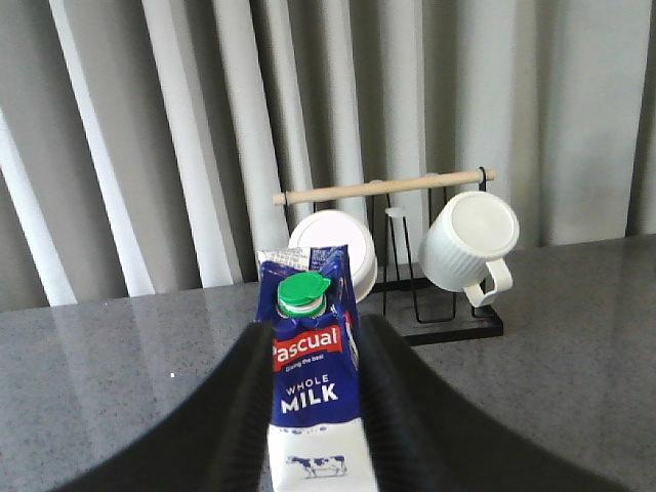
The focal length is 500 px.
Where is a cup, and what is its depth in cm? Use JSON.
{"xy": [475, 231], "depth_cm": 48.5}
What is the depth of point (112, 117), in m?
0.638
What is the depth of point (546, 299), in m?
0.626
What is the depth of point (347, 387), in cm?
31.1
